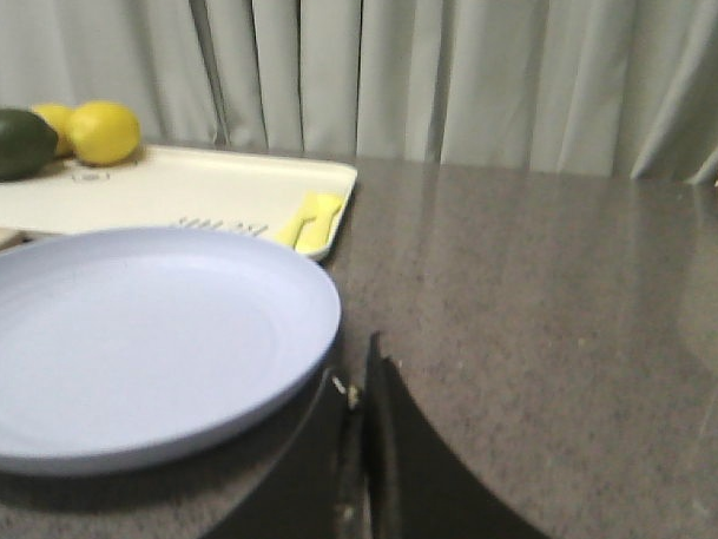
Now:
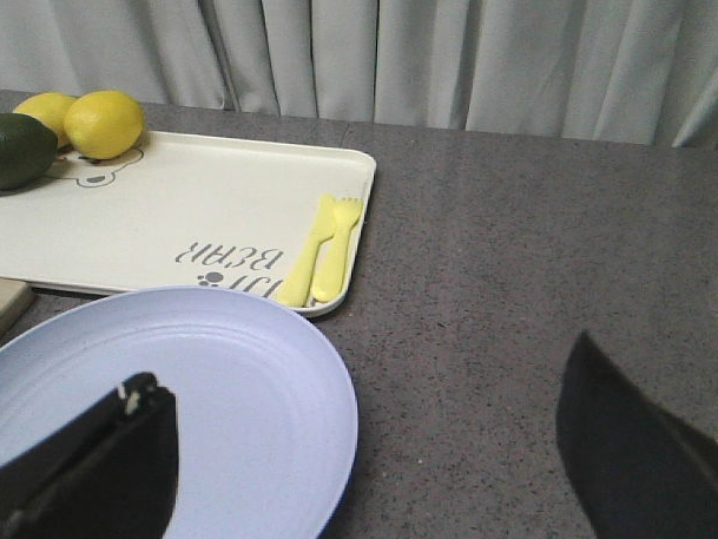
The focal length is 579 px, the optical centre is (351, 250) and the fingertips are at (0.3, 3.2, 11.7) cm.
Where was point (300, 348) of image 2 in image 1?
[285, 272]
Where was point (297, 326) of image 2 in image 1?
[284, 256]
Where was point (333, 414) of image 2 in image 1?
[317, 307]
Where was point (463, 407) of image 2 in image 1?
[442, 330]
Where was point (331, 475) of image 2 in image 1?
[314, 346]
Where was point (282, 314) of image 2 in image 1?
[270, 248]
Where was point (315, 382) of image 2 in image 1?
[301, 290]
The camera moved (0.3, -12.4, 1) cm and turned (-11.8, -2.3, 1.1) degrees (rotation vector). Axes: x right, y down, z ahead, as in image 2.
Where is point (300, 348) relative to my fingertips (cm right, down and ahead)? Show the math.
Match in image 1: (285, 272)
Lens distortion: small
Without the rotation = (285, 272) rotated by (11.8, 2.3, -1.1) degrees = (307, 153)
Shift in y = 153 - 348 = -195 px
Pixels from centre = 153 - 250 = -97 px
Depth = (focal length * move down - pixels from centre * move ahead) / shift = (579 * (-12.4) - (-97) * 1) / (-195) = (-7179.6 - (-97)) / (-195) = -7082.6 / (-195) = 36.3 cm
Right of the camera = (x - centre x) * depth / focal length = (300 - 351) * 36.3 / 579 = -3.2 cm
Down from the camera = (y - centre y) * depth / focal length = (348 - 250) * 36.3 / 579 = 6.1 cm
From the fingertips = (right, down, depth) - fingertips = (-3.2, 6.1, 36.3) - (0.3, 3.2, 11.7) = (-3.5, 2.9, 24.6) cm
If I closed now, would that point be between the fingertips? no
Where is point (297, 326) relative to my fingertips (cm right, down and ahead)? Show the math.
Match in image 1: (284, 256)
Lens distortion: small
Without the rotation = (284, 256) rotated by (11.8, 2.3, -1.1) degrees = (305, 137)
Shift in y = 137 - 326 = -189 px
Pixels from centre = 137 - 250 = -113 px
Depth = (focal length * move down - pixels from centre * move ahead) / shift = (579 * (-12.4) - (-113) * 1) / (-189) = (-7179.6 - (-113)) / (-189) = -7066.6 / (-189) = 37.4 cm
Right of the camera = (x - centre x) * depth / focal length = (297 - 351) * 37.4 / 579 = -3.5 cm
Down from the camera = (y - centre y) * depth / focal length = (326 - 250) * 37.4 / 579 = 4.9 cm
From the fingertips = (right, down, depth) - fingertips = (-3.5, 4.9, 37.4) - (0.3, 3.2, 11.7) = (-3.8, 1.7, 25.7) cm
If I closed now, would that point be between the fingertips? no
